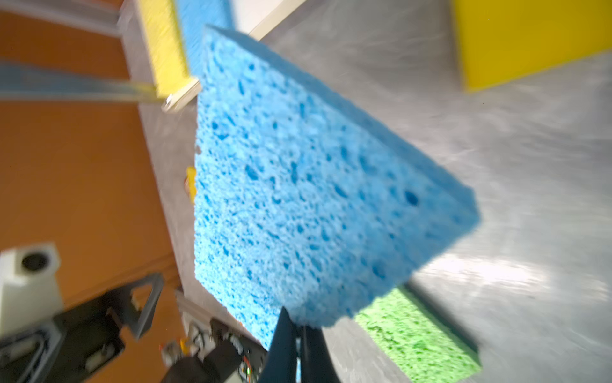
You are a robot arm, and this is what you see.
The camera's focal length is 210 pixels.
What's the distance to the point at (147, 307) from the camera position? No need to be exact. 10 inches.
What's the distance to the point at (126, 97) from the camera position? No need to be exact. 11 inches.
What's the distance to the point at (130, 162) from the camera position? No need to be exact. 23 inches.
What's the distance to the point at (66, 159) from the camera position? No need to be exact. 20 inches.
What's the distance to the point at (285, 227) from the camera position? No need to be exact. 3 inches.
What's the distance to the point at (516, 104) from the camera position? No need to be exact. 6 inches.
